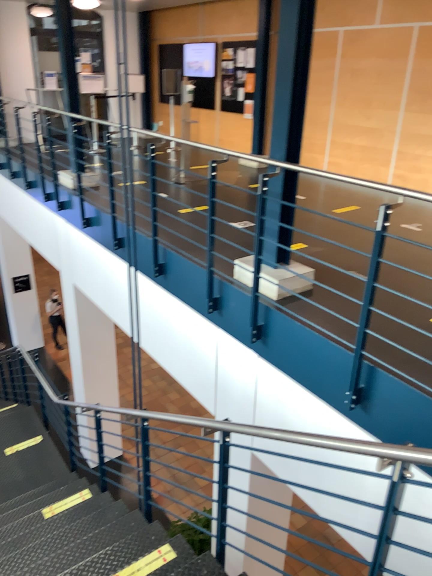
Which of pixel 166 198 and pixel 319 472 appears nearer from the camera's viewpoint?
pixel 319 472

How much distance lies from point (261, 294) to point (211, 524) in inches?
57.7

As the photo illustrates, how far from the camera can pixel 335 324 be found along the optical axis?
10.1 ft

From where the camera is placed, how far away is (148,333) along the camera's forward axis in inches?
185

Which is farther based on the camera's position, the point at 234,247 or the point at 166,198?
the point at 166,198

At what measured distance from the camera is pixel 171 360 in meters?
4.66

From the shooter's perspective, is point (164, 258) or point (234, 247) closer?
point (234, 247)

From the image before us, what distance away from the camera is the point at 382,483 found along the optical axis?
2678 millimetres

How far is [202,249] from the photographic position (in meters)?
3.64

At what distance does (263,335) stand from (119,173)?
1.49 metres

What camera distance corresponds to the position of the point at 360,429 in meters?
2.85

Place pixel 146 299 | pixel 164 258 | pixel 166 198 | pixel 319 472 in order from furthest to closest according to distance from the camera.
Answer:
pixel 146 299
pixel 164 258
pixel 166 198
pixel 319 472

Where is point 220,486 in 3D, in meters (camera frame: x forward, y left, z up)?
(2.47, -0.03, -1.06)

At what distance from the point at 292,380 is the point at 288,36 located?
2.27 m

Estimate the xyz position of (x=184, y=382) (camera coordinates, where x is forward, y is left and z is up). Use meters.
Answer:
(4.57, 0.29, -0.97)

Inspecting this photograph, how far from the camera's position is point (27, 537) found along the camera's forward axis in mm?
3566

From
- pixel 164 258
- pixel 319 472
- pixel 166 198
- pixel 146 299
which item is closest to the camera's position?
pixel 319 472

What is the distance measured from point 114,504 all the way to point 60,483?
46.1 inches

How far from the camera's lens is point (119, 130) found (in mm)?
2582

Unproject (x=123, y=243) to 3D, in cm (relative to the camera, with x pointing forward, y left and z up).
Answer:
(286, 55, 23)

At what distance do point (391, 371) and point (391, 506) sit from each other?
1058 mm

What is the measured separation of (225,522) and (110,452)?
1.59 metres

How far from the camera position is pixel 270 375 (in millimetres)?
3430
